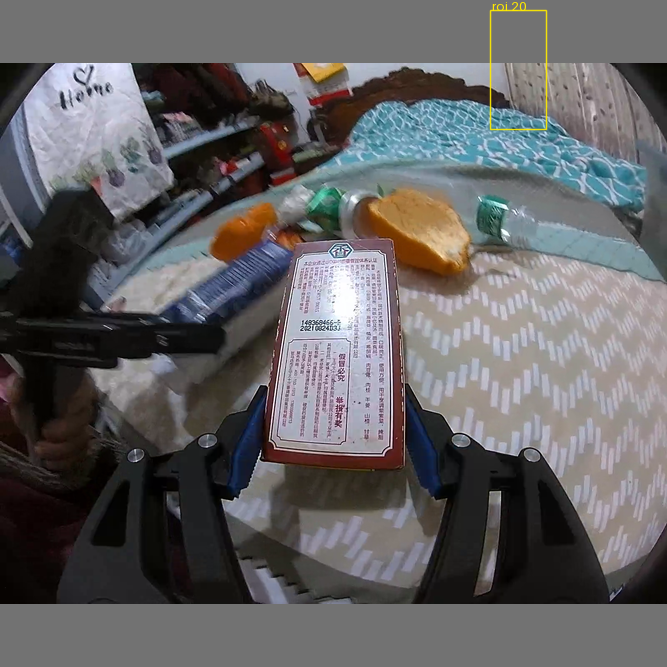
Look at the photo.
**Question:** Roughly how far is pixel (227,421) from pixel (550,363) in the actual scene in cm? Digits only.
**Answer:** 18.0

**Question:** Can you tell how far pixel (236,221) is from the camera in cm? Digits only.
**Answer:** 25.4

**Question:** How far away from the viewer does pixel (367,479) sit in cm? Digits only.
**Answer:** 11.3

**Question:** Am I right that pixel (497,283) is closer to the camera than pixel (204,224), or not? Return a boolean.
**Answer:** true

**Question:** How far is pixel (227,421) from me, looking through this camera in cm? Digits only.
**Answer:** 8.7

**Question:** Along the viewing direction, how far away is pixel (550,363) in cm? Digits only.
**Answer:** 11.9

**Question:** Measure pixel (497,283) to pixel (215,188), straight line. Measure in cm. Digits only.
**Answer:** 161.4

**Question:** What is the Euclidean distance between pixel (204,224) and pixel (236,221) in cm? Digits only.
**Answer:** 48.2

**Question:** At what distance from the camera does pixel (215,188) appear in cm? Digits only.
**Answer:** 126.8

